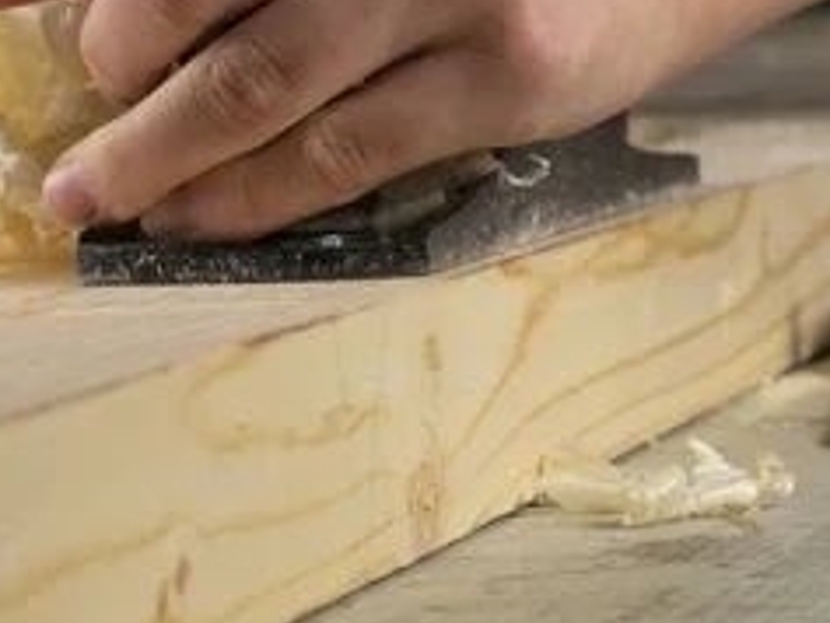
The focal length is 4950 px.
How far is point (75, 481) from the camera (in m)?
0.780
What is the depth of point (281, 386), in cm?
83.6
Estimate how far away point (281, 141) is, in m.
0.902
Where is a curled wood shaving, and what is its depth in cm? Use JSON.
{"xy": [663, 488], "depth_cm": 90.8}
